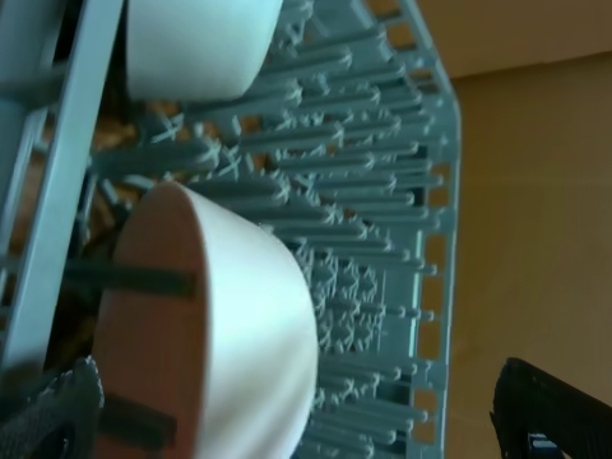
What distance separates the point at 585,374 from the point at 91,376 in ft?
2.135

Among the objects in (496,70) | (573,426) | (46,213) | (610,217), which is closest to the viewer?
(573,426)

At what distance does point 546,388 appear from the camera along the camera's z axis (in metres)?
0.079

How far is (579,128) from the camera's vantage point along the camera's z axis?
60.9 centimetres

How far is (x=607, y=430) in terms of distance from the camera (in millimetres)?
64

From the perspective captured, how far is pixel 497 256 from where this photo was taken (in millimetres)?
637

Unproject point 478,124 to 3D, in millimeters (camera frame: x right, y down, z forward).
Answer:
(283, -172, 682)

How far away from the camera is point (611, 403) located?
0.538 metres

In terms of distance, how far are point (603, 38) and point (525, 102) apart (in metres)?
0.120

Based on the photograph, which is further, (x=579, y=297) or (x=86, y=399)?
(x=579, y=297)

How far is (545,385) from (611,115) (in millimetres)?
670

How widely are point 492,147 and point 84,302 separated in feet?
2.105

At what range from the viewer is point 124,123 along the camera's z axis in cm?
21.7

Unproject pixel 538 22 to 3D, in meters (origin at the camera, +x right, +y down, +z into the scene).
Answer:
(0.309, -0.275, 0.550)

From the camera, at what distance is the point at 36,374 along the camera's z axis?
0.099m

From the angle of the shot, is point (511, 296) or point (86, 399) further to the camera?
point (511, 296)

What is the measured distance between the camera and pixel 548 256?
0.604m

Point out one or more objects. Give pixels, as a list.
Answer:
- small bowl (235, 318)
